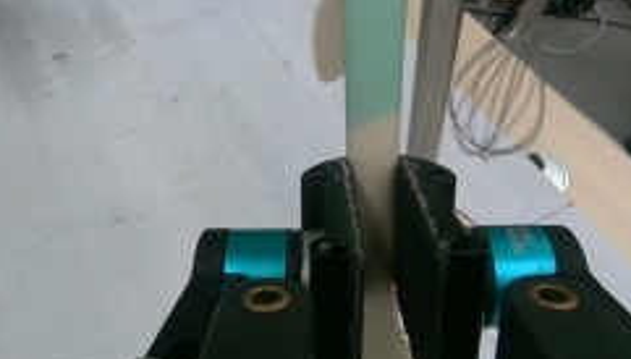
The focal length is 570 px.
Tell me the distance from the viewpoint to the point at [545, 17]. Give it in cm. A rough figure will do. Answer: 157 cm
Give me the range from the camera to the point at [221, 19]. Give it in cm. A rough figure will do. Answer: 64 cm
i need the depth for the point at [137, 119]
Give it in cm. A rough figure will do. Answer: 56 cm
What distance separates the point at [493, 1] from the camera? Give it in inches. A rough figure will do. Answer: 63 in
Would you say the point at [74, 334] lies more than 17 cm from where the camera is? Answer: yes
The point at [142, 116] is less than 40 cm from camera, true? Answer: no
